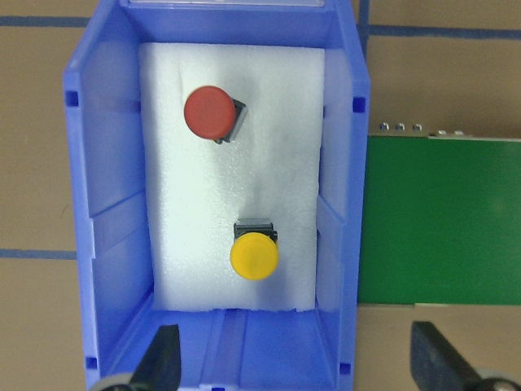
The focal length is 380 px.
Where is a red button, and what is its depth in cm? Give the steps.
Location: (208, 106)
Edges: (209, 85), (209, 138)
Size in pixels = 138 - 85 = 53 px
Real size ≈ 3.9 cm
Depth = focal length · real size / size in pixels = 380 · 3.9 / 53 = 28.0 cm
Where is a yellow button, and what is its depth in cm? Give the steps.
Location: (254, 254)
Edges: (230, 256), (278, 256)
Size in pixels = 278 - 230 = 48 px
Real size ≈ 3.8 cm
Depth = focal length · real size / size in pixels = 380 · 3.8 / 48 = 30.1 cm
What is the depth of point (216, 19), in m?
0.321
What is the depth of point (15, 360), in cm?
44.9
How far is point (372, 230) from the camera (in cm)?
35.3
